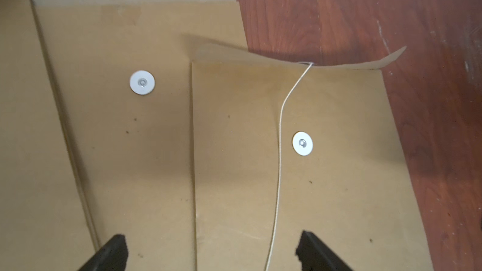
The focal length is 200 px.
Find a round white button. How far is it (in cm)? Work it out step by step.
Pixel: (141, 79)
Opposite edges: (129, 82), (154, 82)
Span in the image = 154 - 129 = 25 px
Actual span ≈ 2.4 cm
Depth = focal length × actual span / span in the image = 200 × 2.4 / 25 = 19.2 cm
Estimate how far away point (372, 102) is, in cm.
24.8
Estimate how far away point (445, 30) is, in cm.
30.2
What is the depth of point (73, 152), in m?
0.183
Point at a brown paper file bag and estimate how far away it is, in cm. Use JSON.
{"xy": [347, 198], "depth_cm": 21.5}
